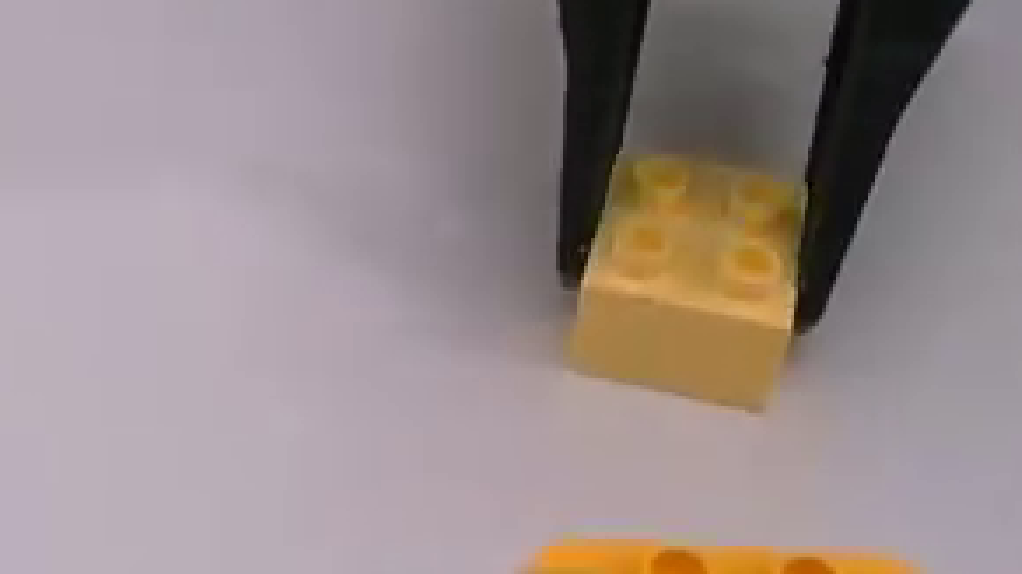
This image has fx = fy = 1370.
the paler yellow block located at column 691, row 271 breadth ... 32 mm
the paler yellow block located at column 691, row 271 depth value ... 212 mm
